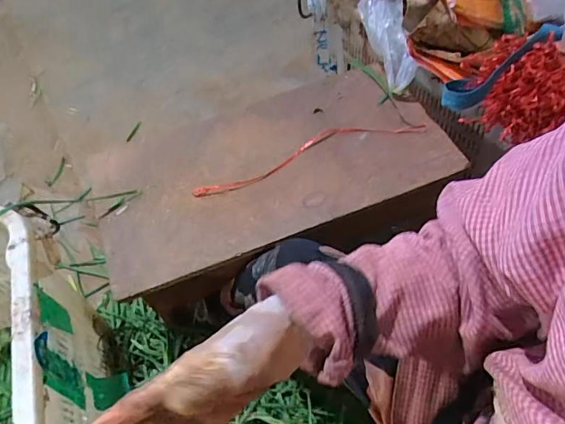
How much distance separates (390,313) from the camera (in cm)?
33.8

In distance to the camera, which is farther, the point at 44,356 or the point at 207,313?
the point at 207,313

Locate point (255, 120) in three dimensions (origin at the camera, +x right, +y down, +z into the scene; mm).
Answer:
(-47, -161, 785)

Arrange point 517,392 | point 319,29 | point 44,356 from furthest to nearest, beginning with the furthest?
1. point 319,29
2. point 44,356
3. point 517,392

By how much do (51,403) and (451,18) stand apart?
2.394ft

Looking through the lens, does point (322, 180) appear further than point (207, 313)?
No

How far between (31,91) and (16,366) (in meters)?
1.022

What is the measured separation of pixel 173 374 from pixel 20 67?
135.0 cm

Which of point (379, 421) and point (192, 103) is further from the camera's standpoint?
point (192, 103)

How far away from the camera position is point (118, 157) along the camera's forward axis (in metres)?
0.780

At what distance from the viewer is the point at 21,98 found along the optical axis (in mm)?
1277

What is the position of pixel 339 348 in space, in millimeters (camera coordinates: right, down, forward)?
(39, 93, 304)

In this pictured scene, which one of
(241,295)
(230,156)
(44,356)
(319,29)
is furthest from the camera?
(319,29)

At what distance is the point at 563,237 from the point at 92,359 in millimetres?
674

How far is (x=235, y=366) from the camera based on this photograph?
0.270 meters

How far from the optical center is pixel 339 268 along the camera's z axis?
1.148ft

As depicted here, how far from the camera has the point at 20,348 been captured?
19.96 inches

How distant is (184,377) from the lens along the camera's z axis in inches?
11.23

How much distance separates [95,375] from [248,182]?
0.379m

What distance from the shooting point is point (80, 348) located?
26.53 inches

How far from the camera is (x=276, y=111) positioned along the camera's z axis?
2.603 feet

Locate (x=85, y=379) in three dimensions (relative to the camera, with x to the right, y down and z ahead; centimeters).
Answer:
(-28.1, 23.9, 64.8)

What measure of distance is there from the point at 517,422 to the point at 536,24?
63.9 cm
